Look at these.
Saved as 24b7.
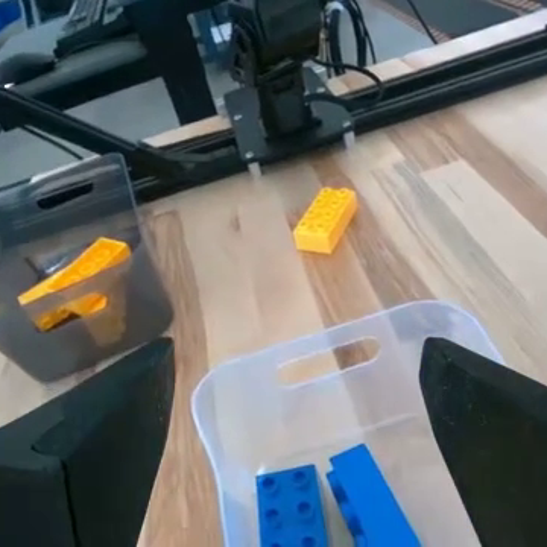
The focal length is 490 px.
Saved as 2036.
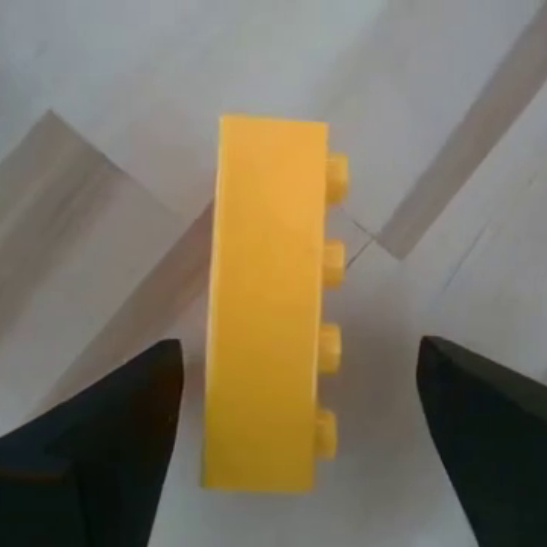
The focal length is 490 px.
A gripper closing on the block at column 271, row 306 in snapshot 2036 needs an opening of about 1.9cm.
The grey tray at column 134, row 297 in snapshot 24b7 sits 35.5cm from the camera.
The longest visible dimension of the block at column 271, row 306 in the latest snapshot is 6.3cm.
